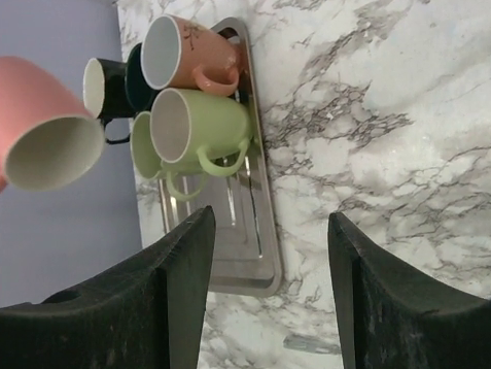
Which way should the mug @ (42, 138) be pushed to move it toward the nearest side edge of the photo, left or right?
A: right
B: left
Answer:
B
If you pull the mug toward the centre of the photo, on which side of it are you, left or right?
A: right
B: left
Answer:
A
